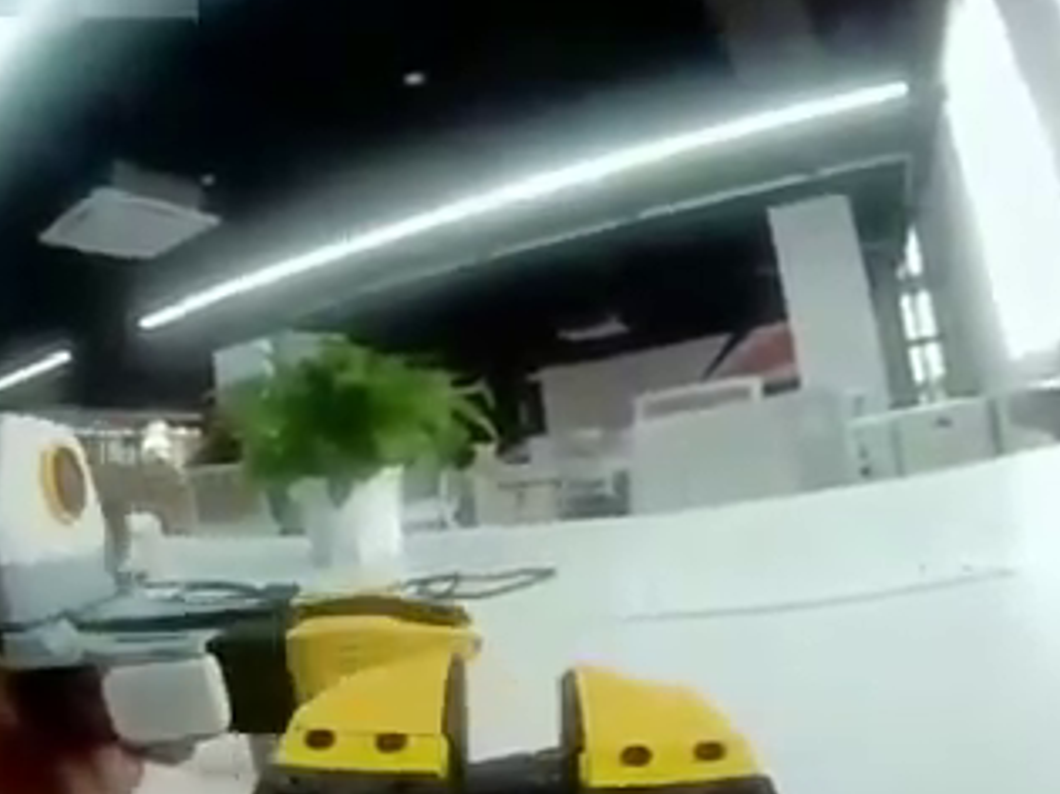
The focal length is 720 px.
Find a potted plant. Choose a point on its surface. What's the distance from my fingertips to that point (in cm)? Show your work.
Where the fingertips would meet: at (603, 619), depth: about 12.8 cm
Potted plant: at (331, 428), depth: about 91.0 cm
Forward = object depth - fingertip depth = 91.0 - 12.8 = 78.2 cm
Right of the fingertips: about -29.2 cm
Down from the fingertips: about 7.8 cm
Total distance = sqrt(forward^2 + right^2 + down^2) = sqrt(78.2^2 + (-29.2)^2 + 7.8^2) = 83.8 cm
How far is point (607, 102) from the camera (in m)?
3.717
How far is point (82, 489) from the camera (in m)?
0.193
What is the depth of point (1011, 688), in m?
0.211
